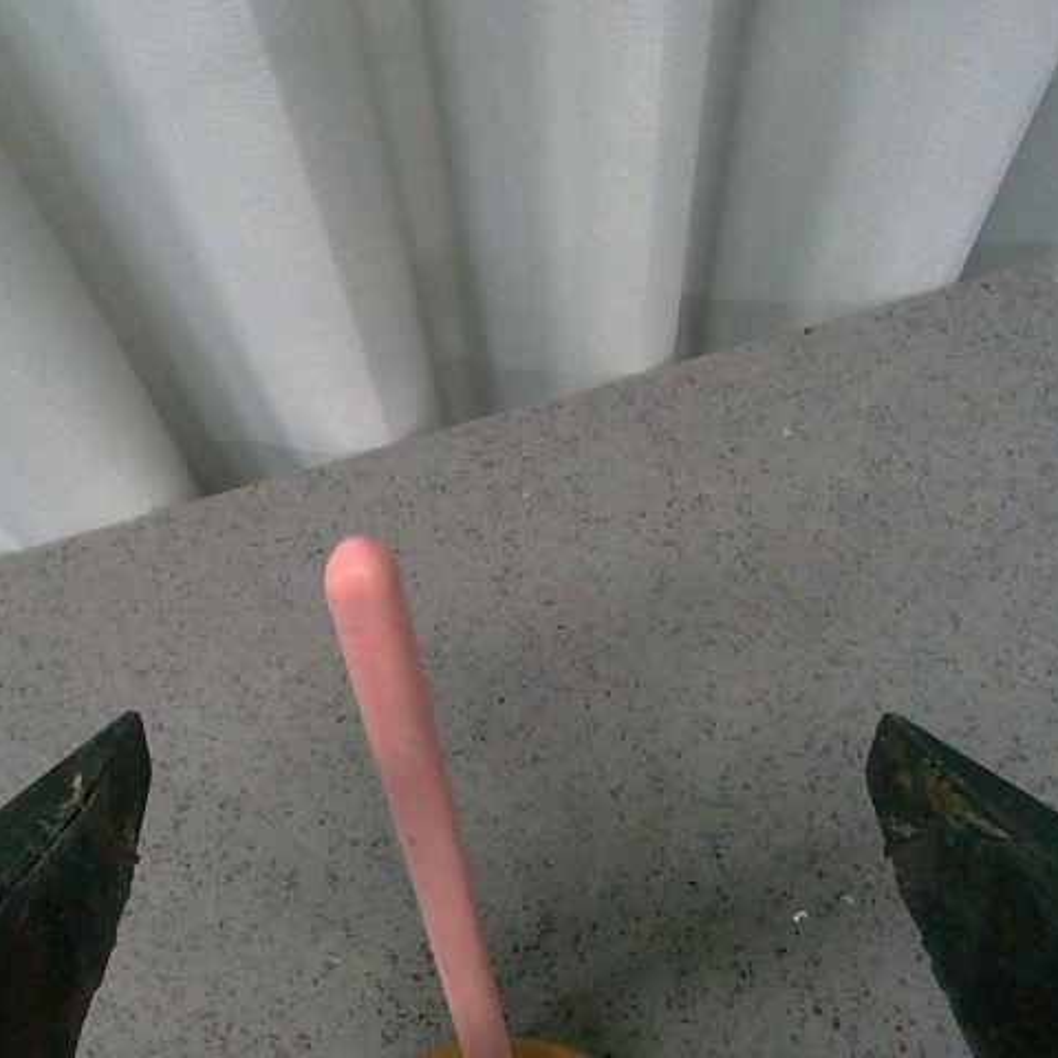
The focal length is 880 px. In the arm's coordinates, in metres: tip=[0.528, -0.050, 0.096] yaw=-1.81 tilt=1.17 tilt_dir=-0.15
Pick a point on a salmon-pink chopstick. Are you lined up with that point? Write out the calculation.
Salmon-pink chopstick: pixel (413, 796)
Where the gripper would land, going straight down: (576, 1003)
Gap right in the image: about -0.009 m
Gap up in the image: about -0.006 m (as if seen from straight overhead; perspective puts the point's pixel above the landing spot)
Image right, in the arm's axes = (cos(yaw), sin(yaw)) = (cos(-1.81), sin(-1.81)) = (-0.237, -0.972)
Image up, in the arm's axes = (-sin(yaw), cos(yaw)) = (0.972, -0.237)
Move = gap right * image right + gap up * image up = -0.009 * (-0.237, -0.972) + (-0.006) * (0.972, -0.237) = (-0.004, 0.010) m
Goal = tip + move = (0.528, -0.050) + (-0.004, 0.010) = (0.524, -0.040) m
Length of the move = sqrt((-0.004)^2 + 0.010^2) = 0.011 m
Lined up (within 0.02 m)? 0.011 < 0.02, so yes
